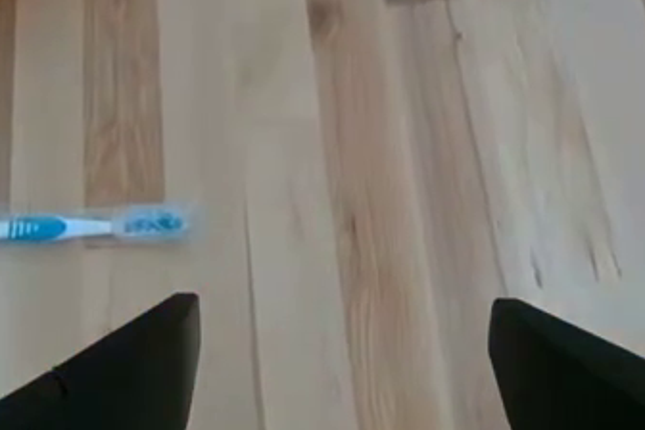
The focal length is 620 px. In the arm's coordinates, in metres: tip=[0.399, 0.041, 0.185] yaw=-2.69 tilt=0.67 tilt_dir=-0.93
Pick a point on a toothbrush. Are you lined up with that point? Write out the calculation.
Toothbrush: at (37, 227)
Going straight down, the gripper lands at: (370, 377)
Error right in the picture ≈ -0.175 m
Error up in the picture ≈ 0.077 m
Picture right, in the arm's axes = (cos(yaw), sin(yaw)) = (cos(-2.69), sin(-2.69)) = (-0.900, -0.436)
Picture up, in the arm's axes = (-sin(yaw), cos(yaw)) = (0.436, -0.900)
Move = error right × picture right + error up × picture up = -0.175 × (-0.900, -0.436) + 0.077 × (0.436, -0.900) = (0.191, 0.007) m
Goal = tip + move = (0.399, 0.041) + (0.191, 0.007) = (0.590, 0.048) m
Distance to move = √(0.191² + 0.007²) = 0.191 m
Lined up (within 0.02 m)? 0.191 ≥ 0.02, so no
